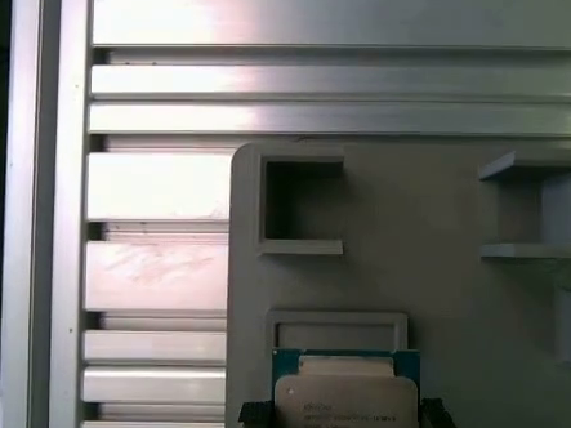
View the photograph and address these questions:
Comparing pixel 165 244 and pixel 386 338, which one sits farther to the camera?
pixel 165 244

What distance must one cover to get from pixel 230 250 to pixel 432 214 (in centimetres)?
8.9

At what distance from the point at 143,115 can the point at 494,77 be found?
0.160 metres

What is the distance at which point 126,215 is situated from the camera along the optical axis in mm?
234

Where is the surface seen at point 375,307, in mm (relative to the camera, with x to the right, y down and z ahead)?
(39, 40, 217)

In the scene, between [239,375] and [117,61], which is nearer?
[239,375]

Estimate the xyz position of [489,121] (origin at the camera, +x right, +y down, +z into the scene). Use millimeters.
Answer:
(92, -42, 226)

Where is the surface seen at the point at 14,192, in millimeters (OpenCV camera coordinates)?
(-121, -10, 236)

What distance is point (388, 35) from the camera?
0.231 m

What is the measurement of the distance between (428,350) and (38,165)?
0.628 ft

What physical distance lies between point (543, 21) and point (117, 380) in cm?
25.1

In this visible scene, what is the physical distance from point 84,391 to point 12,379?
32mm

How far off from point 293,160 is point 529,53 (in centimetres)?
12.8

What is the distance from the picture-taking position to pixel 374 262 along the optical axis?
218 mm

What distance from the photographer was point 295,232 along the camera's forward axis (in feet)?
0.727

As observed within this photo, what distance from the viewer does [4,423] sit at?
23.0 centimetres

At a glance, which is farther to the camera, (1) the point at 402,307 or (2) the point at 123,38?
(2) the point at 123,38

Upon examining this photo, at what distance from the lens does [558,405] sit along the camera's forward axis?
0.689 feet

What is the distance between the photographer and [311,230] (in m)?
0.221

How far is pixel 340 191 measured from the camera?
0.727 ft

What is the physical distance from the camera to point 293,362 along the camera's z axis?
0.505 ft
